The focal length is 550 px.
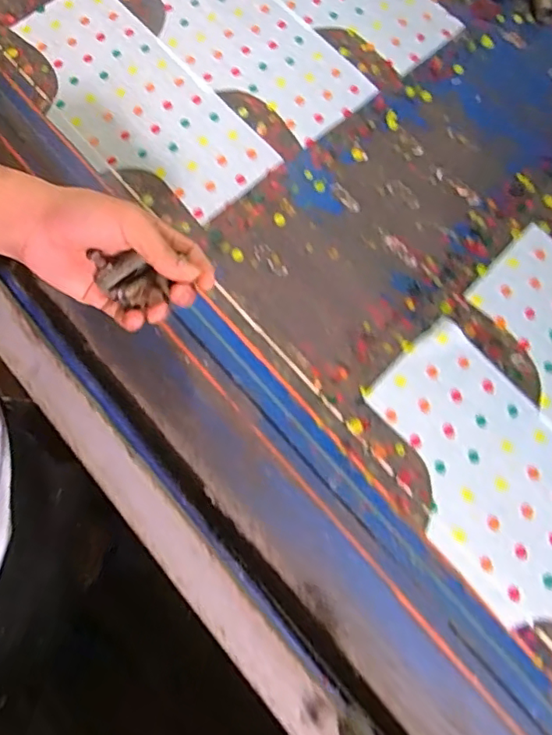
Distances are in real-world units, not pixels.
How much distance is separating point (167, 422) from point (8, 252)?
200 millimetres

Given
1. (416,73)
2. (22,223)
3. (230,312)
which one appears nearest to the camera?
(22,223)

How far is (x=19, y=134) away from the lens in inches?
19.23

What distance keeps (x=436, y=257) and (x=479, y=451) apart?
0.177 m

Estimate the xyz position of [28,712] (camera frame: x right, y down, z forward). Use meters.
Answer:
(-0.400, 0.513, 0.977)

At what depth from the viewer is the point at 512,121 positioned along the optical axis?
1.936 ft

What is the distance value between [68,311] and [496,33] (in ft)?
1.888

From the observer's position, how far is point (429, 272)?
0.551 metres

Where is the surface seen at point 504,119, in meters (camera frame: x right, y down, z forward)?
(0.245, -0.277, 0.589)

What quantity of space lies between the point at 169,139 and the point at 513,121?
0.372 meters

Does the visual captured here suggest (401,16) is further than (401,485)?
Yes

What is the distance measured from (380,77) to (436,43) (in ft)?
0.281

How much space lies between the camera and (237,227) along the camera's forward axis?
51.9 centimetres

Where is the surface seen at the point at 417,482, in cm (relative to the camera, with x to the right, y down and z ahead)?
(11.3, 8.2, 52.4)

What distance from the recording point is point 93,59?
0.511 m

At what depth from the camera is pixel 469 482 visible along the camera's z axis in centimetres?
53.0

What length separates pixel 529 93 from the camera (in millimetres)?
599

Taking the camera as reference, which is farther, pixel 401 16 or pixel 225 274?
pixel 401 16

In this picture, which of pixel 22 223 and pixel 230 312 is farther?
pixel 230 312

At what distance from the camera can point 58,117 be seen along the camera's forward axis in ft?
1.635

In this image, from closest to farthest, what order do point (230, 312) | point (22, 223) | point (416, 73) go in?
point (22, 223) → point (230, 312) → point (416, 73)

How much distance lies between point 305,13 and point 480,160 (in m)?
0.256

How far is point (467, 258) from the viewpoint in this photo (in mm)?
560
